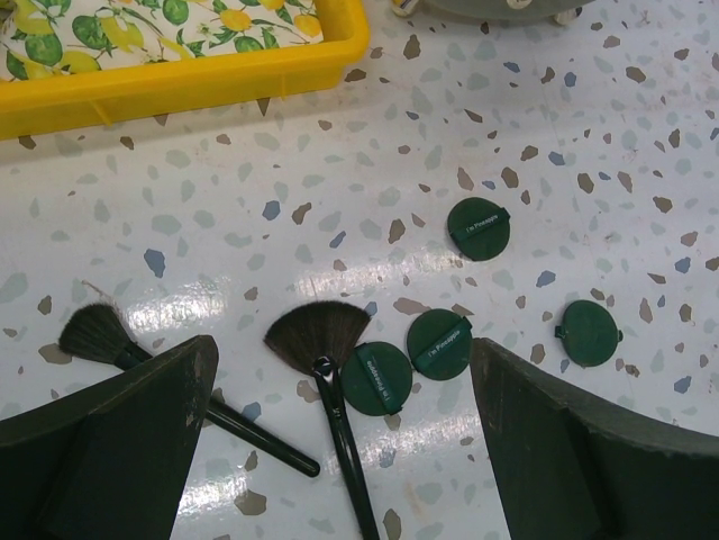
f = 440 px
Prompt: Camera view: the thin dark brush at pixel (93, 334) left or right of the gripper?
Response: Left

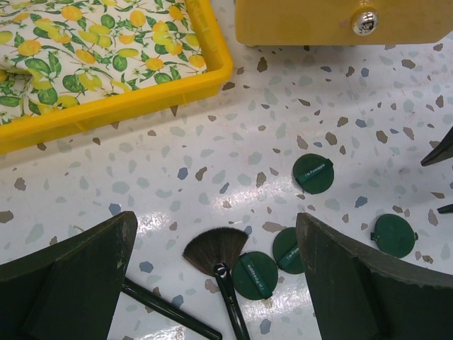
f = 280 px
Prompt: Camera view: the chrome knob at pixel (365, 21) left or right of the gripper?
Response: Right

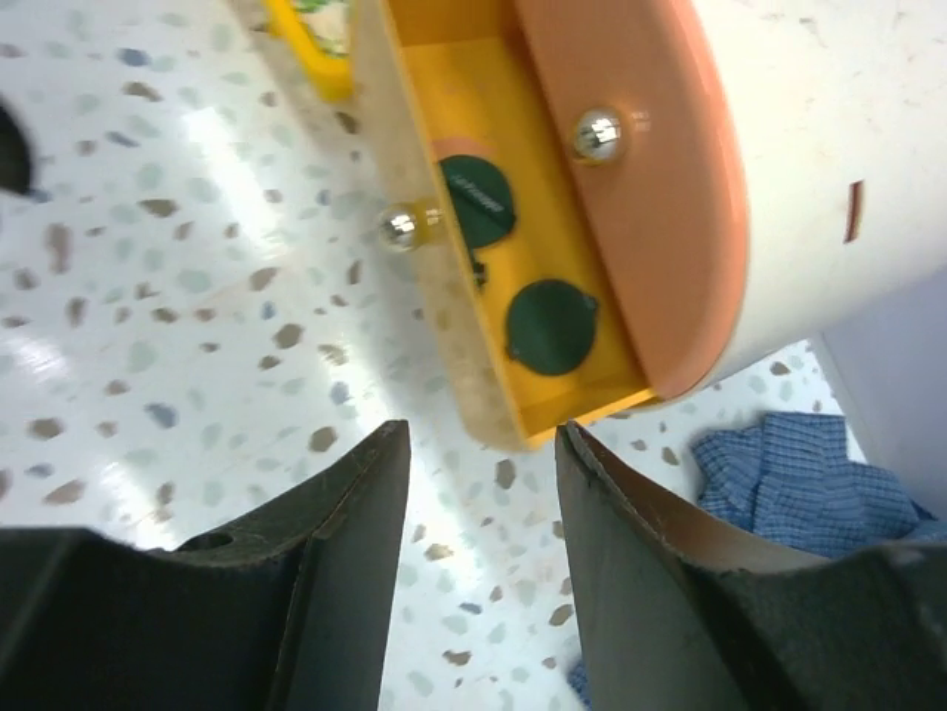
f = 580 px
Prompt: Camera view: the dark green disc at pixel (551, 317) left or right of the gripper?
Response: Right

